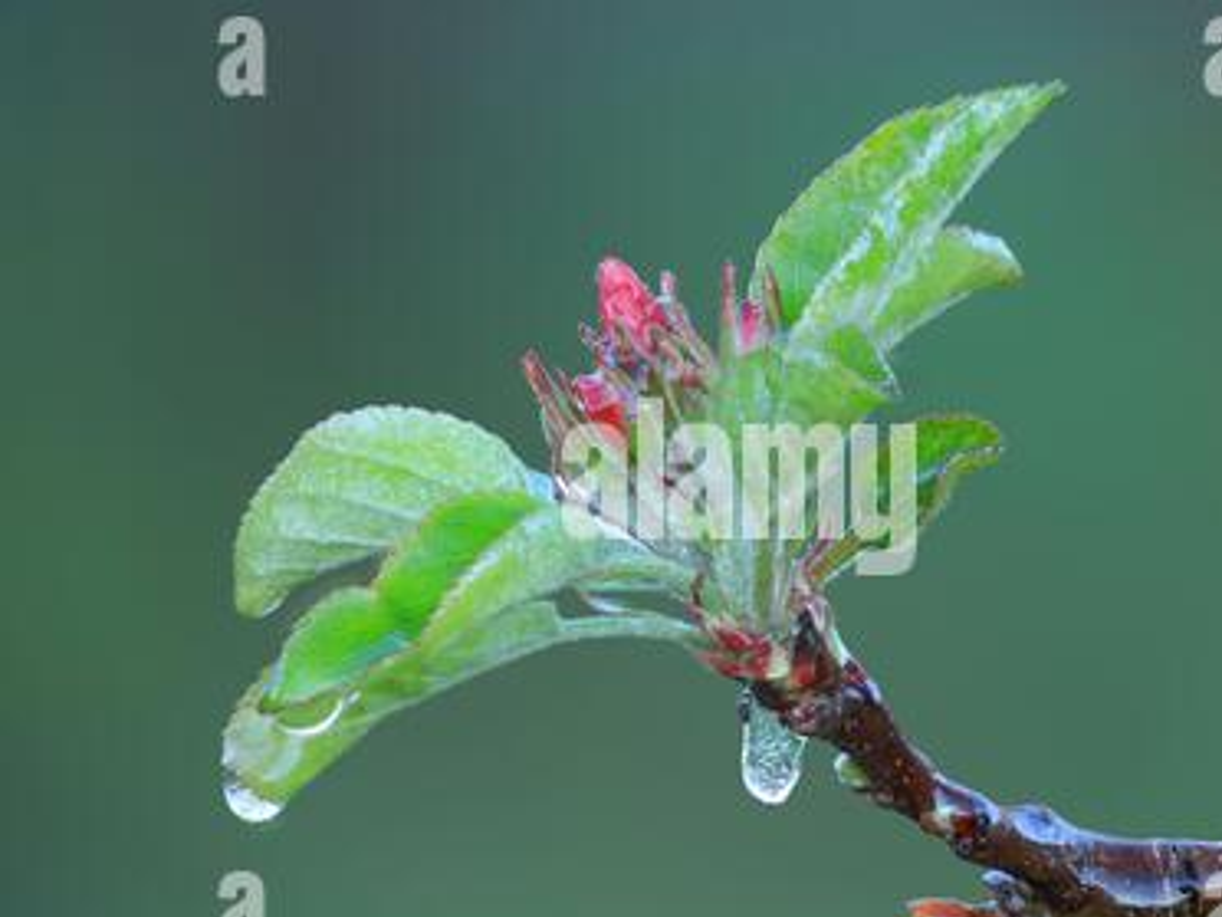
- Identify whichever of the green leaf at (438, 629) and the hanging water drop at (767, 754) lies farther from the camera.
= hanging water drop
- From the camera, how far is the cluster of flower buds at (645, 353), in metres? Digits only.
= 0.219
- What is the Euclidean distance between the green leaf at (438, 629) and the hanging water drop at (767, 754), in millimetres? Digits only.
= 47
